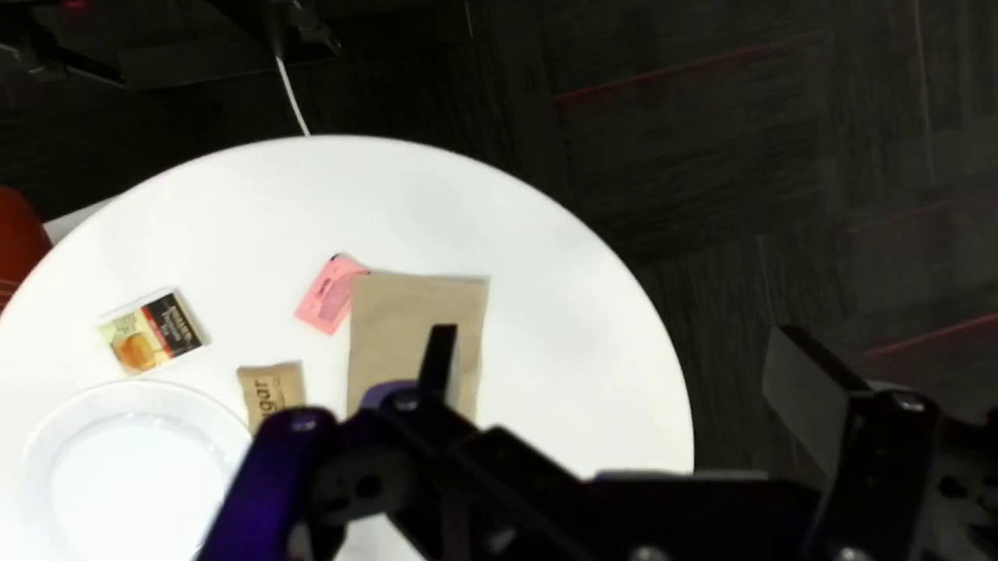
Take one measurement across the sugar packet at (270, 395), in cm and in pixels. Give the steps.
Physical size ~ 4.7 cm
Edges: (245, 401), (303, 388)
Apparent size = sqrt((303 - 245)**2 + (401 - 388)**2) = 59 px
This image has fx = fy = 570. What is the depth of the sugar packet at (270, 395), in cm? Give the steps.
Depth = focal length * physical size / apparent size = 570 * 4.7 / 59 = 45.4 cm
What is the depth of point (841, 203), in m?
1.371
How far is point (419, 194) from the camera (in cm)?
45.5
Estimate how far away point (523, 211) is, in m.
0.470
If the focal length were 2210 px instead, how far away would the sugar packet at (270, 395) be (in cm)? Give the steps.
Depth = focal length * physical size / apparent size = 2210 * 4.7 / 59 = 176.1 cm
